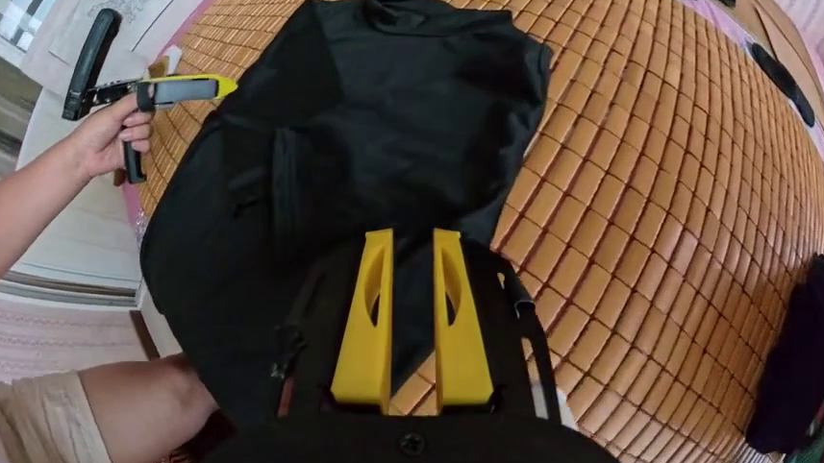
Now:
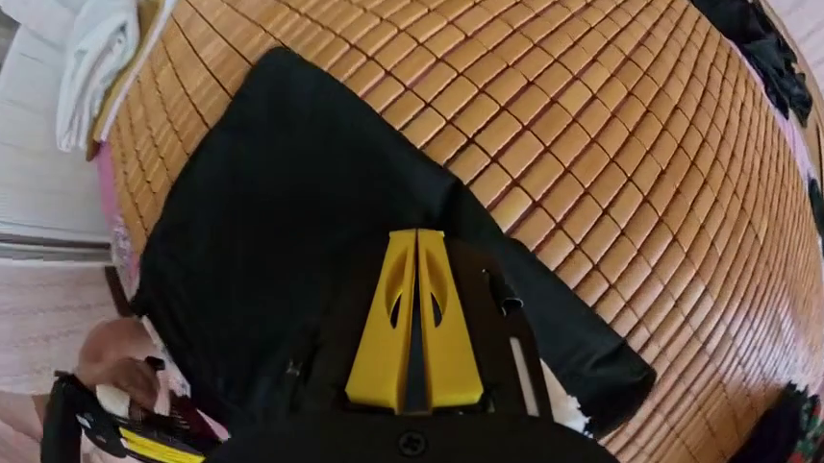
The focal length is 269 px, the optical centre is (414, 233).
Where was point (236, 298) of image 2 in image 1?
[215, 221]
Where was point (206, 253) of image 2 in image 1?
[200, 200]
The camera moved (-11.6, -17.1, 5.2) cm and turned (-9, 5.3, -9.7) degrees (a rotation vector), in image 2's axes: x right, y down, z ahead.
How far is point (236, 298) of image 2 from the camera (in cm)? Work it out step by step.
Match in image 1: (215, 221)
Lens distortion: too large to triangulate
Depth by eye ~ 22.2 cm
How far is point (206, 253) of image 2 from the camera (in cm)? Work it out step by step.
Match in image 1: (200, 200)
Lens distortion: too large to triangulate
Depth by eye ~ 22.8 cm
